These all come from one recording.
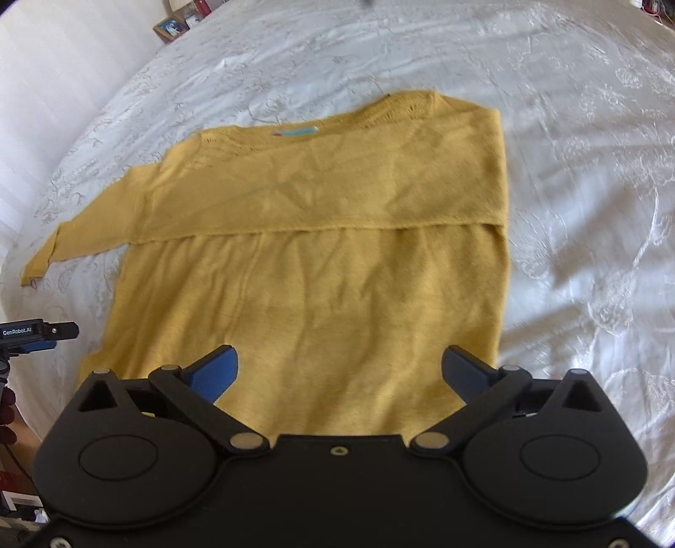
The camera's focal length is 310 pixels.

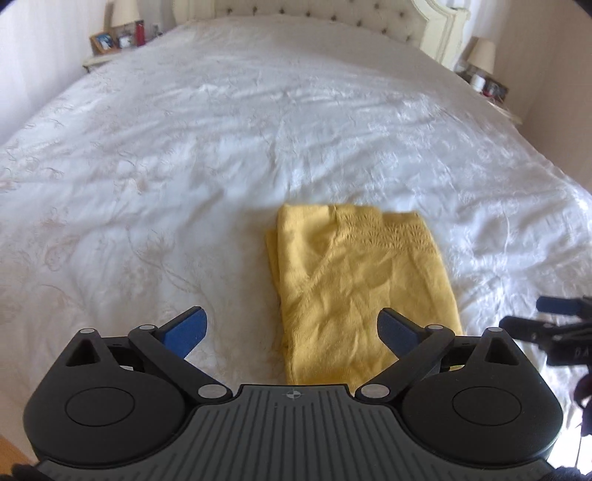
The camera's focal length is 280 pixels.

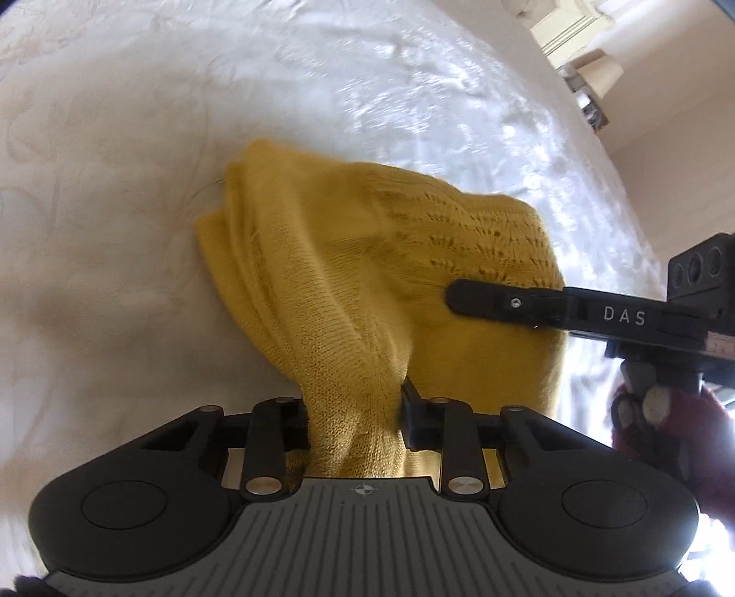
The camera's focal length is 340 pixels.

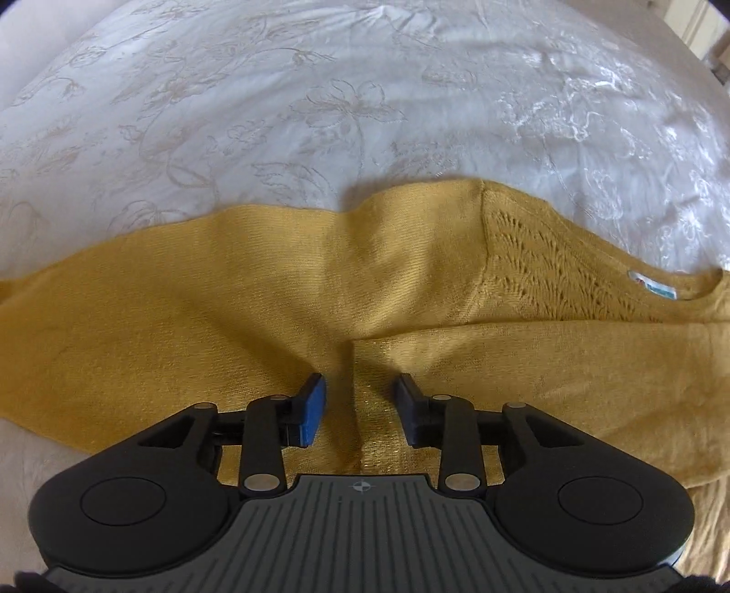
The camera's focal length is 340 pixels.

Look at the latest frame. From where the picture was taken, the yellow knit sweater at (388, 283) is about 16.1 centimeters away.
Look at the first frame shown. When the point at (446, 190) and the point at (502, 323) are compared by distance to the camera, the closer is the point at (502, 323).
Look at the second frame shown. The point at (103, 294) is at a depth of 25.0 centimeters.
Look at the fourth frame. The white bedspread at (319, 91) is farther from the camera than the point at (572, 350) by 6.3 centimeters.
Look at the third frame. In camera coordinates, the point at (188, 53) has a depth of 16.9 centimeters.
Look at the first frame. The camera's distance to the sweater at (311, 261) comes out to 23.6 centimeters.
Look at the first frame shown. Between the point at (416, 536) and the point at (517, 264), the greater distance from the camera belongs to the point at (517, 264).
